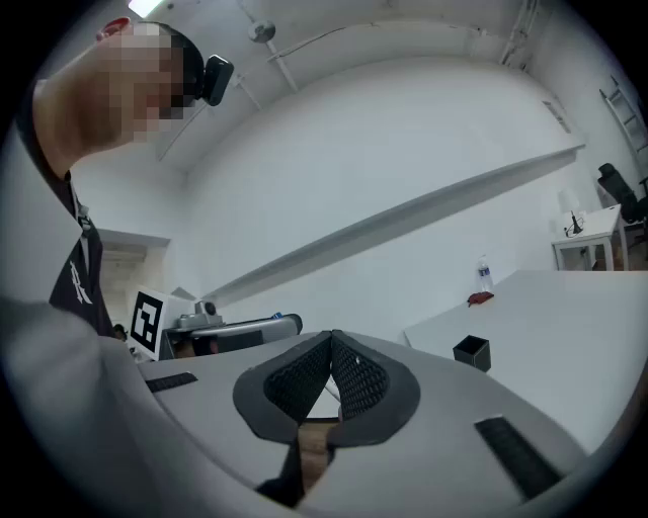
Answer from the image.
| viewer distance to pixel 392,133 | 735 mm |
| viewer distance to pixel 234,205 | 980 mm |
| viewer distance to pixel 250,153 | 987 mm |
